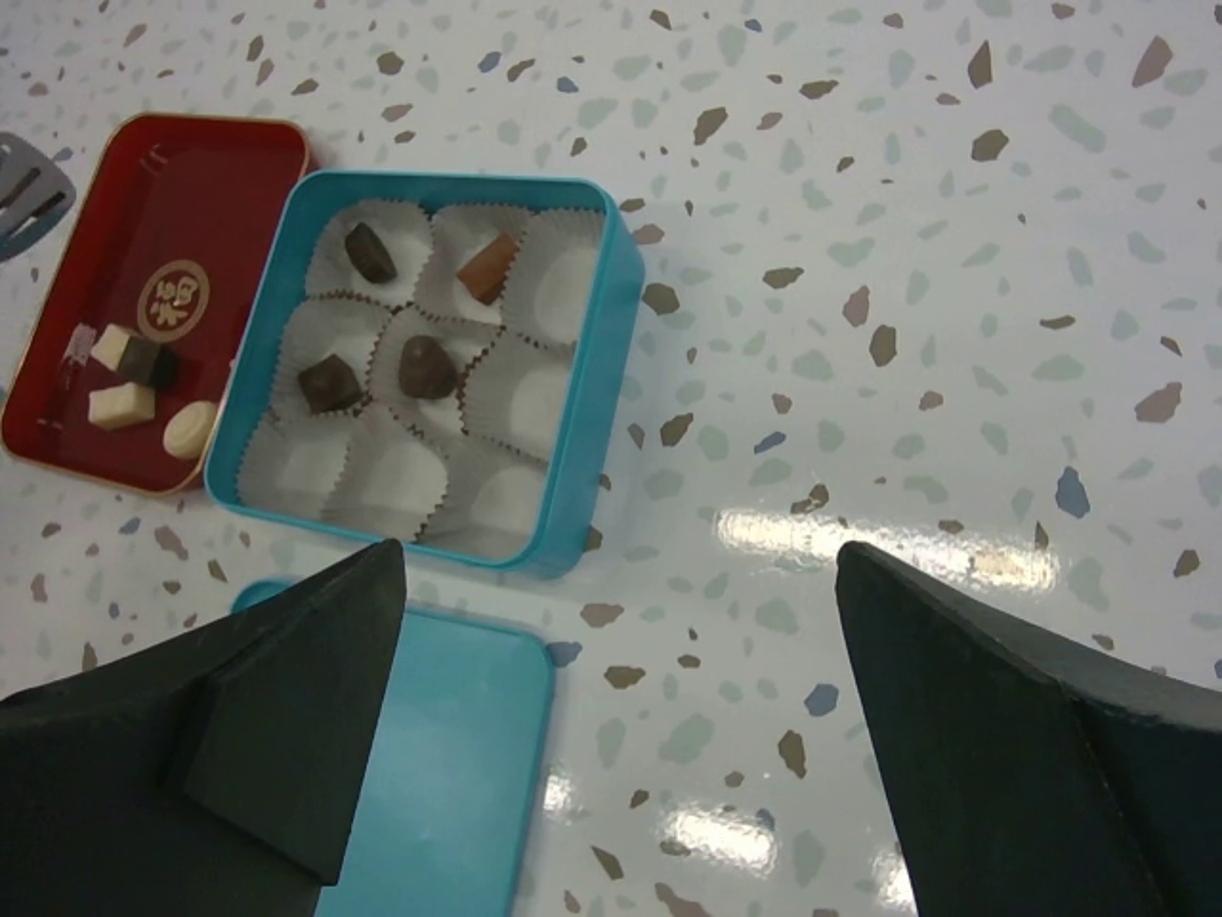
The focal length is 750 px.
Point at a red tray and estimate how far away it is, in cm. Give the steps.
Pixel: (180, 211)
Edges: (89, 477), (218, 119)
Span in pixels = sqrt((218 - 89)**2 + (477 - 119)**2) = 381 px
Physical span ~ 24.2 cm
Depth = focal length * physical span / span in pixels = 750 * 24.2 / 381 = 47.6 cm
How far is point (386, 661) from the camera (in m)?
0.14
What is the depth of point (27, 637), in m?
0.45
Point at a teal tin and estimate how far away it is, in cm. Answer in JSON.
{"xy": [325, 191], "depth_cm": 40.3}
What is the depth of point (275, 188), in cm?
47.0
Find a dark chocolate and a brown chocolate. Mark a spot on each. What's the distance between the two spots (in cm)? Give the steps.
Dark chocolate: pixel (371, 258), depth ~ 41.7 cm
Brown chocolate: pixel (426, 367), depth ~ 38.8 cm
Difference in the image plane ~ 7.6 cm
Depth difference = 41.7 - 38.8 = 2.9 cm
Total distance = sqrt(difference in the image plane**2 + depth difference**2) = sqrt(7.6**2 + 2.9**2) = 8.1 cm
